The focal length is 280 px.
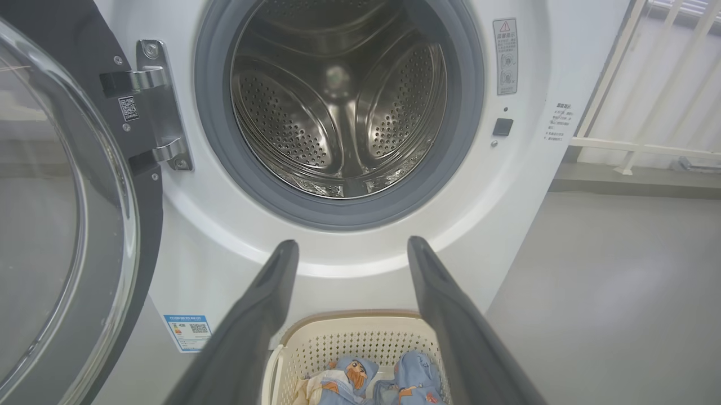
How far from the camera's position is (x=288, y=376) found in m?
0.439

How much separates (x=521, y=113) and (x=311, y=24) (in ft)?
1.401

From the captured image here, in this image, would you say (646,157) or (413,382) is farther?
(646,157)

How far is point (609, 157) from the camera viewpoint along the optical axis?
1.429m

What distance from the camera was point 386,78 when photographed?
602 millimetres

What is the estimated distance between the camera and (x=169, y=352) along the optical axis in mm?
525

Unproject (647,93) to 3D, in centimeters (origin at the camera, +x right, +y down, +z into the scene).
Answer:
(132.4, -57.6, 119.7)

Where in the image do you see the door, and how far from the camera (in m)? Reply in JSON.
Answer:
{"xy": [62, 214], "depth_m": 0.196}

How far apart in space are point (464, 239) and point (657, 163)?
67.23 inches

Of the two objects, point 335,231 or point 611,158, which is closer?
point 335,231

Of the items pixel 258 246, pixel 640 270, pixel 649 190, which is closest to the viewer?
pixel 258 246

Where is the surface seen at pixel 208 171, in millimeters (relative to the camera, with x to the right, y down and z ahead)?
(-190, -57, 341)

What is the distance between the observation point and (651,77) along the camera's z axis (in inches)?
45.82

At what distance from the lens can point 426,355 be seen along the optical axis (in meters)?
0.458

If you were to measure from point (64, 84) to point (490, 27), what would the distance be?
362 millimetres

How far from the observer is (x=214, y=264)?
39.5 cm

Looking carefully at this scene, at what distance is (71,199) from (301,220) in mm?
241

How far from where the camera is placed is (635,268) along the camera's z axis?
875 millimetres
